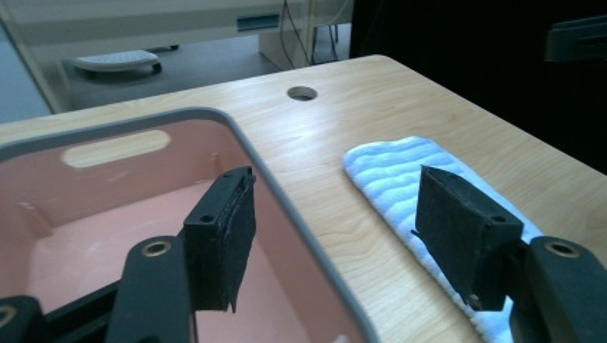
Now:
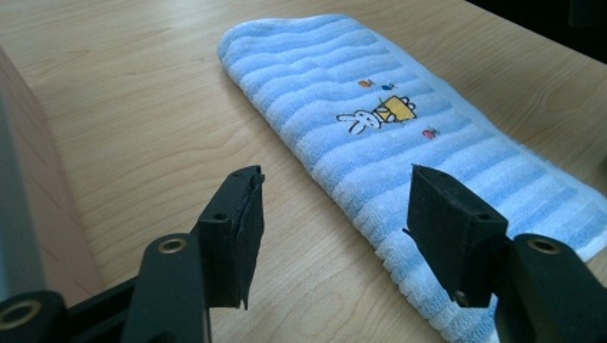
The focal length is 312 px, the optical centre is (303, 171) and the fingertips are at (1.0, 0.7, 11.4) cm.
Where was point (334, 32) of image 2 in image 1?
[422, 152]
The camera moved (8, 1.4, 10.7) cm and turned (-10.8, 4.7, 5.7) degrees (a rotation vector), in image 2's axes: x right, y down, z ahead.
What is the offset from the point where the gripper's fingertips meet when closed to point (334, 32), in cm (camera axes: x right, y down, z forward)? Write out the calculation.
In image 1: (422, 152)
Lens distortion: small
Without the rotation = (422, 152) rotated by (10.8, -4.7, -5.7) degrees = (391, 82)
Parallax in x = 391 - 334 = 57 px
Pixels from centre = 391 - 303 = 88 px
Depth = (focal length * move right - pixels from centre * move ahead) / parallax = (312 * 8 - 88 * 10.7) / 57 = (2496 - 941.6) / 57 = 1554.4 / 57 = 27.3 cm
Right of the camera: about 2.7 cm
Down from the camera: about -12.4 cm
From the fingertips = (right, down, depth) - fingertips = (2.7, -12.4, 27.3) - (1.0, 0.7, 11.4) = (1.7, -13.1, 15.9) cm
Between the fingers? no
